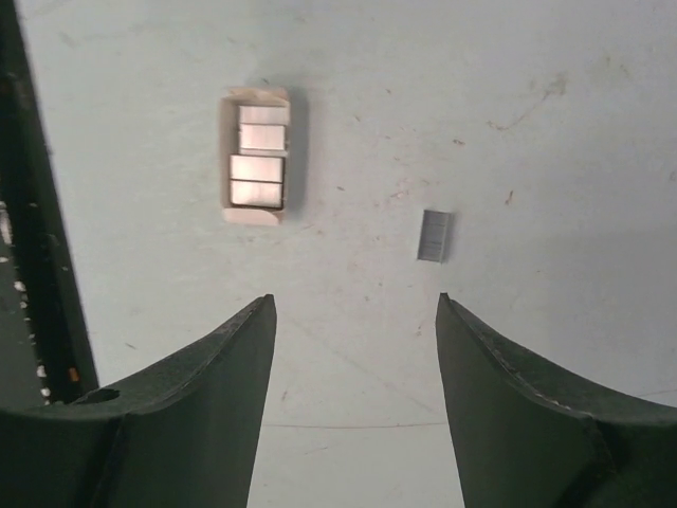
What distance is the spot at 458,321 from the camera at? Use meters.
0.116
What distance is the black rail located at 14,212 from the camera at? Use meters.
0.267
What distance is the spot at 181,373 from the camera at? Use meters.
0.086
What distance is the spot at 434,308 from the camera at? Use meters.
0.240
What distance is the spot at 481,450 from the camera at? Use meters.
0.094
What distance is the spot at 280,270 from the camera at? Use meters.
0.249
